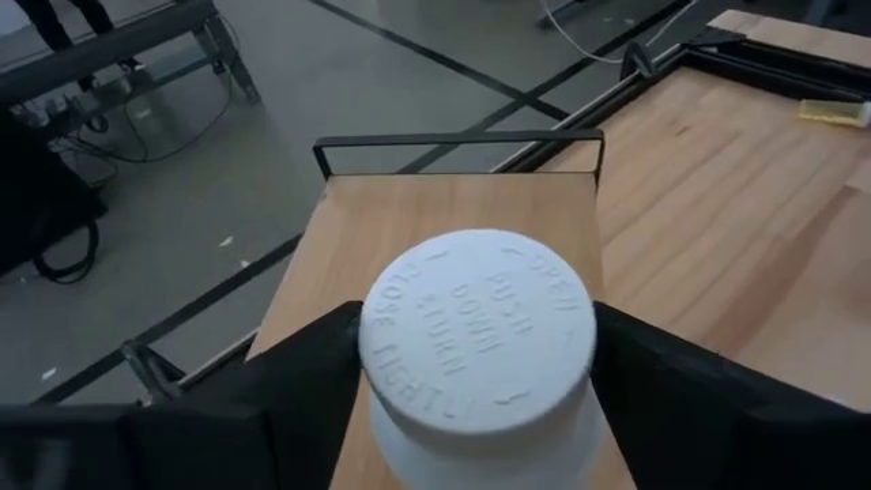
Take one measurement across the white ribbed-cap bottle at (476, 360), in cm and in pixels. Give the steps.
Actual size ≈ 4.5 cm
Edges: (362, 360), (591, 360)
Size in pixels = 591 − 362 = 229 px
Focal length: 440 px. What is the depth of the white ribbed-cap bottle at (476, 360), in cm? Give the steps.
Depth = focal length × actual size ÷ size in pixels = 440 × 4.5 ÷ 229 = 8.6 cm
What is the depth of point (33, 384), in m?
1.428
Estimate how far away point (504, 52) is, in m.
2.416
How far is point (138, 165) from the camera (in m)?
2.193
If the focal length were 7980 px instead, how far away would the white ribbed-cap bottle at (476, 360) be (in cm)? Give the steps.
Depth = focal length × actual size ÷ size in pixels = 7980 × 4.5 ÷ 229 = 156.8 cm
